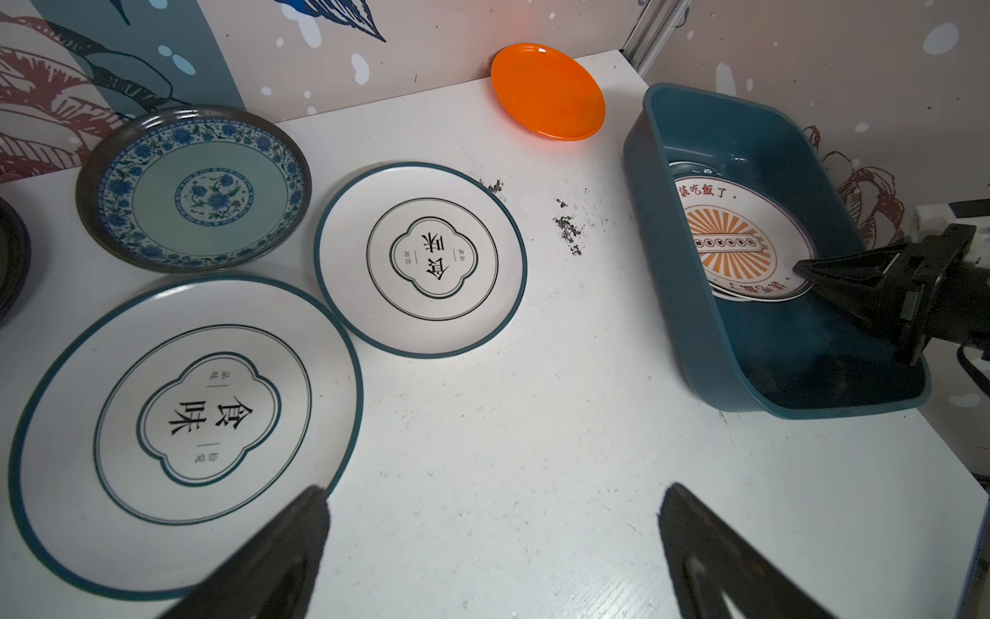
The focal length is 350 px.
Left or right: which way does the teal-patterned plate near 194,188 travel to reach the orange plate near 548,93 in this shot? right
Given that the teal-patterned plate near 194,188 won't move, must the white plate near 421,252 go left or right to reach it? left
Does the white plate near 421,252 come in narrower than 230 mm? True or false? true
In the image, to move the orange plate near 548,93 to the white plate near 421,252, is the direction down or up? down
Direction in the image for moving the orange plate near 548,93 to the teal-patterned plate near 194,188? Answer up or down. down
